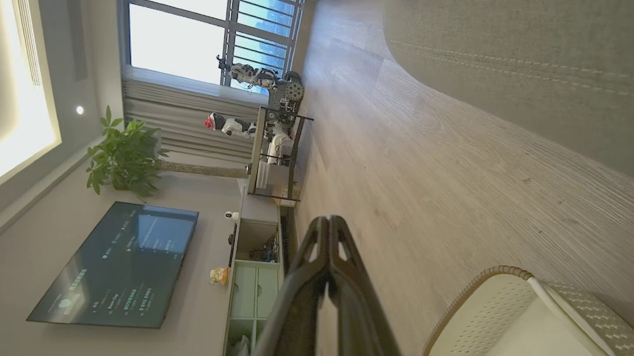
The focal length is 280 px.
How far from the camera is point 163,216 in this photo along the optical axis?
2793mm

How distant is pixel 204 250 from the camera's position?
98.84 inches

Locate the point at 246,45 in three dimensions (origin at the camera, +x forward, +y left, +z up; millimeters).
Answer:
(3759, 920, 1729)

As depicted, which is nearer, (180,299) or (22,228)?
(180,299)

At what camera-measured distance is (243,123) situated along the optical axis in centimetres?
363.3

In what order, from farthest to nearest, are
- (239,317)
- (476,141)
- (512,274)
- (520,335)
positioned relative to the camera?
(239,317), (476,141), (520,335), (512,274)

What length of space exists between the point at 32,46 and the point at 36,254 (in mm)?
1909

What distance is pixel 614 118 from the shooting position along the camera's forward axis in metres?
0.171

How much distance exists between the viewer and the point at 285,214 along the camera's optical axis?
117.72 inches

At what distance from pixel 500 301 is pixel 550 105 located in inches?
12.95

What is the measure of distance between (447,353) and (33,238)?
10.791 feet

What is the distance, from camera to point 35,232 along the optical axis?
2.490 meters

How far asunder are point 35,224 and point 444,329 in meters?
3.474

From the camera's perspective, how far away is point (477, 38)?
0.259 meters

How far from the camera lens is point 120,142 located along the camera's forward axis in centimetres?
345.2

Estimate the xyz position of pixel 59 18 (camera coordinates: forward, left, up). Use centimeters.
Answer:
(289.9, 262.7, 163.4)

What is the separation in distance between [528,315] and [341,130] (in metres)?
1.389

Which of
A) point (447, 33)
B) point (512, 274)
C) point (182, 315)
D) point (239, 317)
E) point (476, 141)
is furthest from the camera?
point (182, 315)

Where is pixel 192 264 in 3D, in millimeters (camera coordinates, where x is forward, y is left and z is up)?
(2378, 1018, -714)

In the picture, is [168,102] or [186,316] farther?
[168,102]

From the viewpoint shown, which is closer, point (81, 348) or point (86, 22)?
point (81, 348)

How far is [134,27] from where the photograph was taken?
3542 millimetres

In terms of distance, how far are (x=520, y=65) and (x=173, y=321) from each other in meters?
2.344
